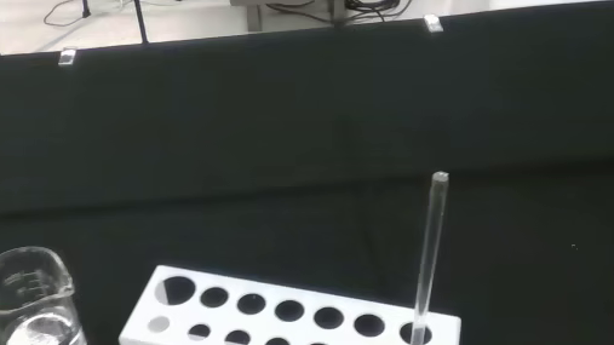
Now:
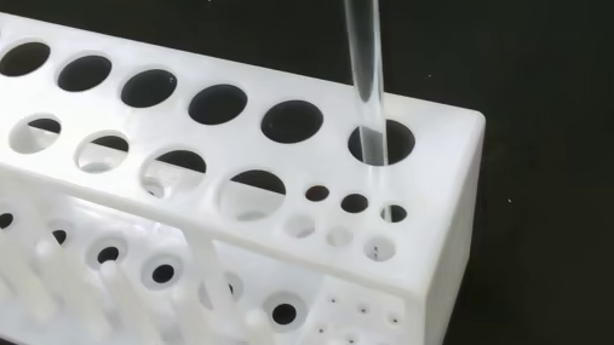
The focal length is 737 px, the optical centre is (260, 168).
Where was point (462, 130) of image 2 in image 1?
[452, 325]
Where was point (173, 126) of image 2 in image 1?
[310, 331]
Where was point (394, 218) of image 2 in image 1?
out of view
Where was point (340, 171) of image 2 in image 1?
out of view
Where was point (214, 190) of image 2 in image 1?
out of view
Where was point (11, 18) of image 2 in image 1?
[198, 274]
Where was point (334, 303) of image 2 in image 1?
out of view
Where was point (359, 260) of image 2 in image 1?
out of view
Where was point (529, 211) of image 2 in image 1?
out of view
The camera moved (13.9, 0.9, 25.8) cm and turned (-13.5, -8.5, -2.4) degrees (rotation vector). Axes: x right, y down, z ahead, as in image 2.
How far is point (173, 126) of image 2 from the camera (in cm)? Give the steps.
In image 1: (310, 331)
Lens distortion: small
Without the rotation = (310, 331) rotated by (13.5, 8.5, 2.4) degrees = (416, 160)
Disparity in x = 416 − 173 = 243 px
Pixels from centre = 416 − 260 = 156 px
Depth = (focal length × move right − pixels from centre × move ahead) / disparity = (737 × 13.9 − 156 × 25.8) / 243 = (10244.3 − 4024.8) / 243 = 6219.5 / 243 = 25.6 cm
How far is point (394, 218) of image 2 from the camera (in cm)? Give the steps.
In image 1: out of view, so can't triangulate
Depth ≈ 23.0 cm
